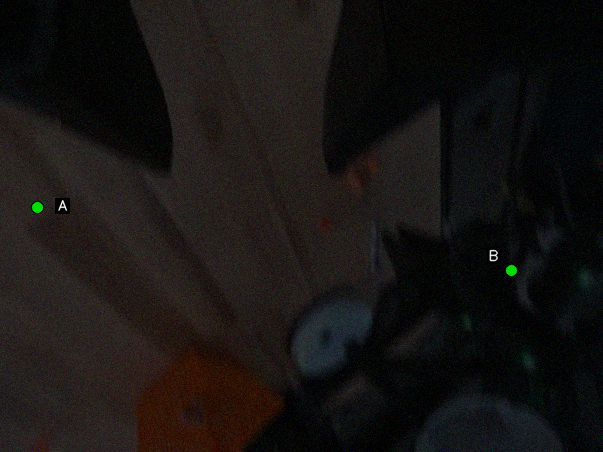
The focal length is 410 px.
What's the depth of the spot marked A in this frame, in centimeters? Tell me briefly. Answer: I'd say 26.8 cm.
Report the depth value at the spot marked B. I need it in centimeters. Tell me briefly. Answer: I'd say 38.8 cm.
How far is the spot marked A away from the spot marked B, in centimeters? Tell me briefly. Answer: About 39.9 cm apart.
